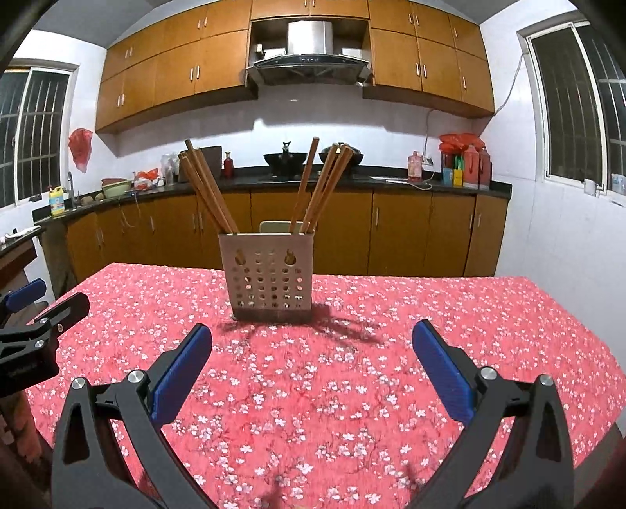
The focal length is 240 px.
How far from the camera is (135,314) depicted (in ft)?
1.14

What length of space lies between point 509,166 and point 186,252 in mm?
2595

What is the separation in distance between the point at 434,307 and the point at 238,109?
6.921ft

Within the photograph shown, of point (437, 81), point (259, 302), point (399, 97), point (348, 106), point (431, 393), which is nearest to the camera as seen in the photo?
point (431, 393)

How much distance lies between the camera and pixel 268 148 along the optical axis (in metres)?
1.88

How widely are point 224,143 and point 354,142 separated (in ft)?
3.68

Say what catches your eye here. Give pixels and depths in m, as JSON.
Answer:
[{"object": "pale perforated utensil holder", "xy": [268, 270], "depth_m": 0.336}, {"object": "red cloth", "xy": [352, 391], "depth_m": 0.240}]

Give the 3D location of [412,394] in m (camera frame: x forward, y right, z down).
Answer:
(0.227, 0.115, 0.161)

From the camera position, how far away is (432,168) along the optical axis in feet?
6.25

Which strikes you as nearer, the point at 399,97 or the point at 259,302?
the point at 259,302

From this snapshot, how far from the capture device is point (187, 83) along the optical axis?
133.2 centimetres

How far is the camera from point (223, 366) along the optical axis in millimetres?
270

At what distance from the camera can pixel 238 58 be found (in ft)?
4.20

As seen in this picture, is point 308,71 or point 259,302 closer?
point 259,302

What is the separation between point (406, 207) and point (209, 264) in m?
1.41

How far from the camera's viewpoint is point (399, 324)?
35.8 cm

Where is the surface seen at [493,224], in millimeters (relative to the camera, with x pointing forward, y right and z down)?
(1491, 1419, -229)

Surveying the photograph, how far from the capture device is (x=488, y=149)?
5.155 feet
